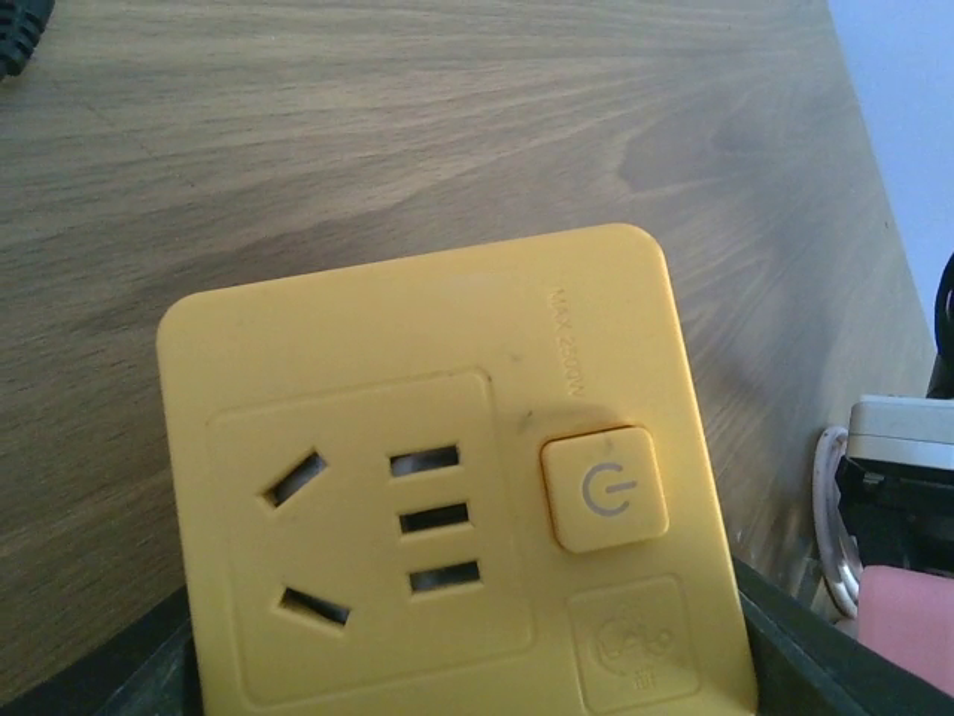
I'd like to know the width of the small button located at (604, 488).

About 1.3 centimeters

Can you tell how far the socket located at (449, 506) is from the camera?

About 6.7 centimeters

Depth to the small button located at (604, 488), please.

About 6.8 centimeters

